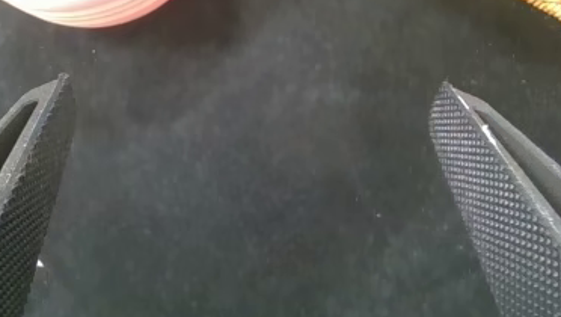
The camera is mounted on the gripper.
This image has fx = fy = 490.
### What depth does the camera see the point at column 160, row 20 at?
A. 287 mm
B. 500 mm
A

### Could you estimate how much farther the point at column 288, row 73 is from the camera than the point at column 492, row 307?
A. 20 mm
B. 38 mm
B

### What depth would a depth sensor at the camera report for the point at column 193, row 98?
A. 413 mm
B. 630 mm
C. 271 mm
C

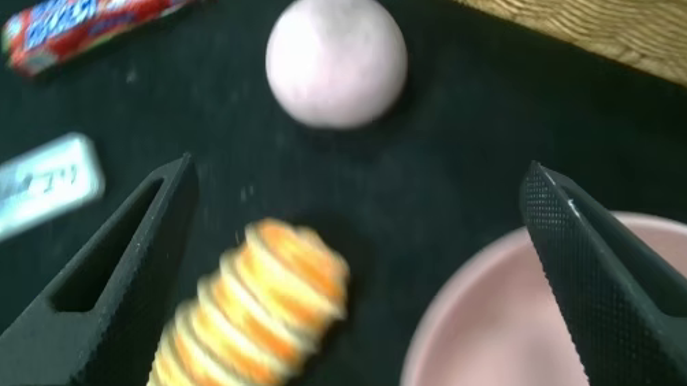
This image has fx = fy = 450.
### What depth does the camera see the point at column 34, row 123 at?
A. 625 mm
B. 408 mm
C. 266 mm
C

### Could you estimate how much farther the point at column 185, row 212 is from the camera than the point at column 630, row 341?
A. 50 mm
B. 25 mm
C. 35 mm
C

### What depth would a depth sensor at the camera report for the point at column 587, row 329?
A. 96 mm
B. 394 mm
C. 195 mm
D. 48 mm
A

